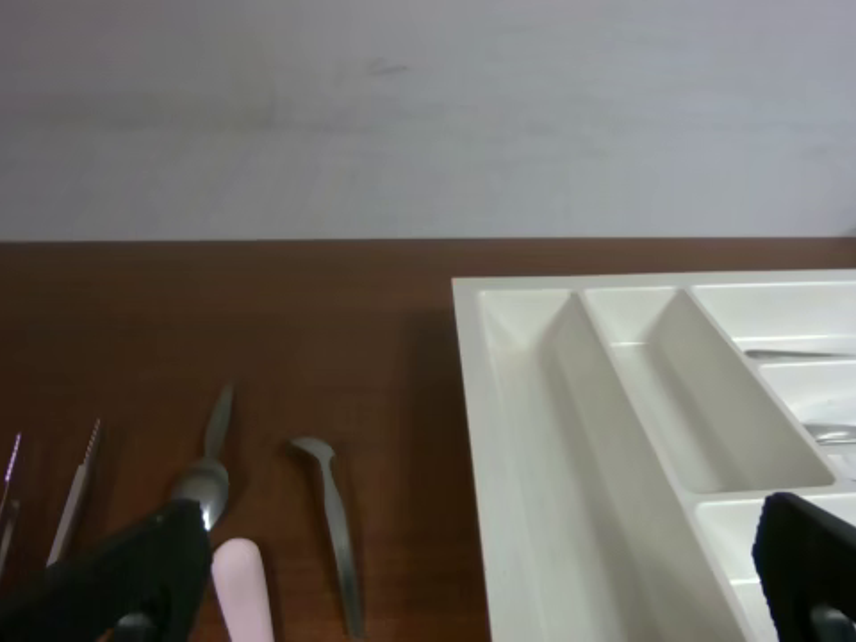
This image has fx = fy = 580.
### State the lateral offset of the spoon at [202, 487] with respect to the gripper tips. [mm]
Something like 149 mm to the left.

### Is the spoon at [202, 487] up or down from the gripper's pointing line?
Move the gripper down.

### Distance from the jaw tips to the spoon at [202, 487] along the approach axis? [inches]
Looks like 6.4 in.

